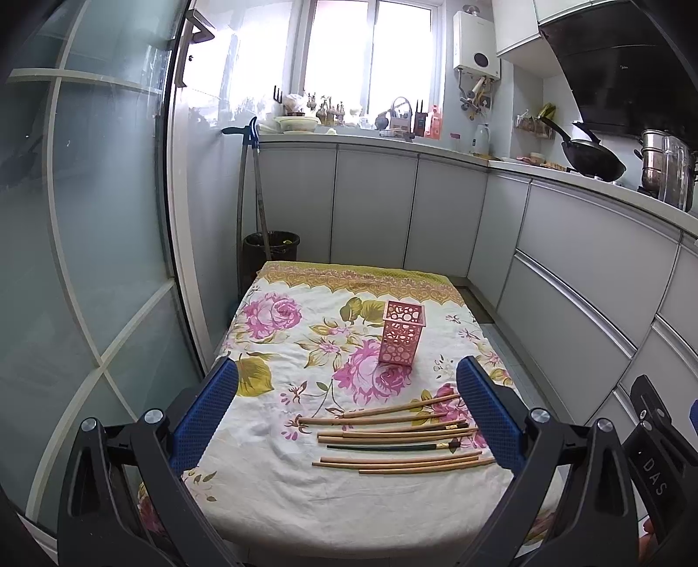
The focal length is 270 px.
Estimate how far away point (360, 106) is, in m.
1.61
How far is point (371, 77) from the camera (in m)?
1.53
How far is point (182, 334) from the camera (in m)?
0.51
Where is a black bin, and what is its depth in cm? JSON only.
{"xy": [284, 243], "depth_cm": 111.2}
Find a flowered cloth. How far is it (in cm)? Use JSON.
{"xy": [304, 345], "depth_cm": 53.5}
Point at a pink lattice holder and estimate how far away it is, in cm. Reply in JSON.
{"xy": [398, 329], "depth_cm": 47.0}
